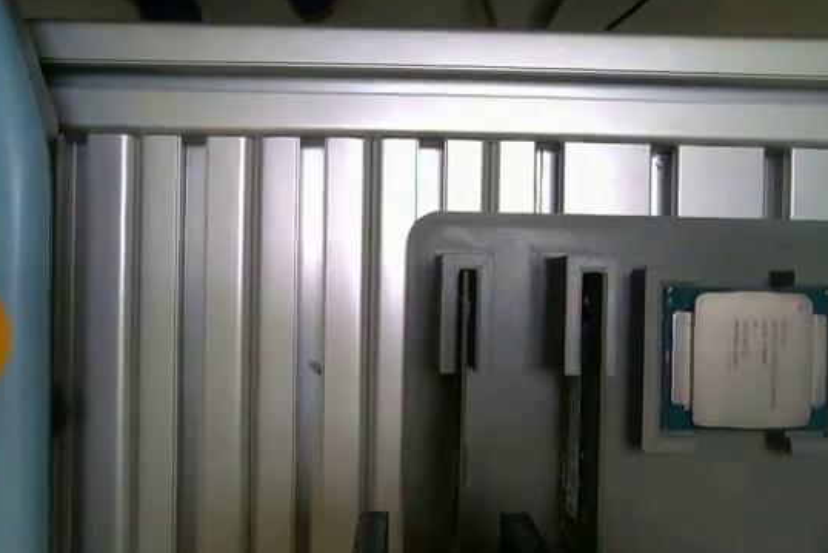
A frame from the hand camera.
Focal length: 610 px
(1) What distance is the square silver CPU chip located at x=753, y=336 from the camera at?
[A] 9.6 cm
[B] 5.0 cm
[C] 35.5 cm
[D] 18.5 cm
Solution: D
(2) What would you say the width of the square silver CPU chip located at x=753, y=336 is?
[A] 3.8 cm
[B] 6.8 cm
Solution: A
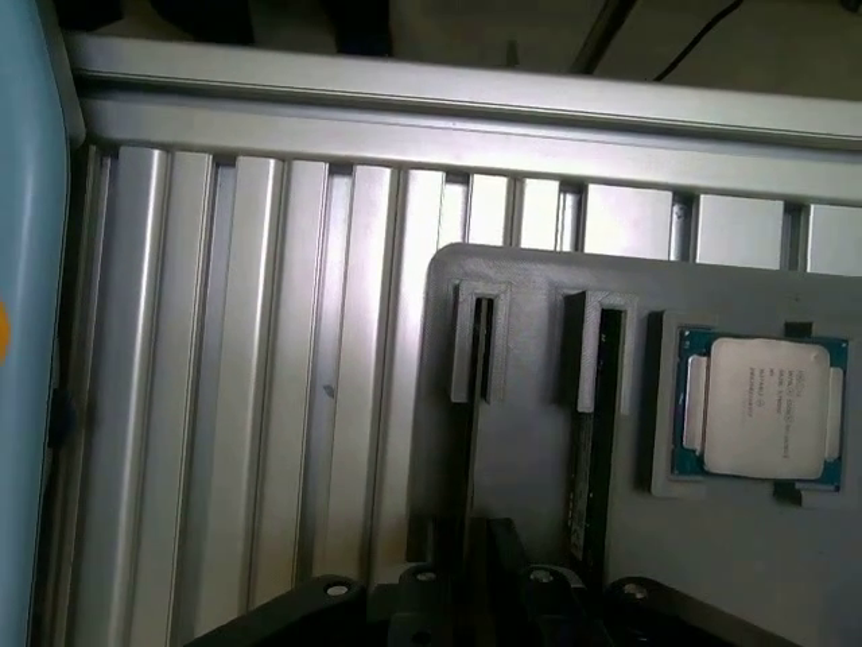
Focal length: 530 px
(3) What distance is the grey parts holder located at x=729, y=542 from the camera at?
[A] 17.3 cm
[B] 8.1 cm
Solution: A
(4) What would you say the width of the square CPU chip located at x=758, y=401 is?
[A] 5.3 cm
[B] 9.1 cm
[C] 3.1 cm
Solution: A
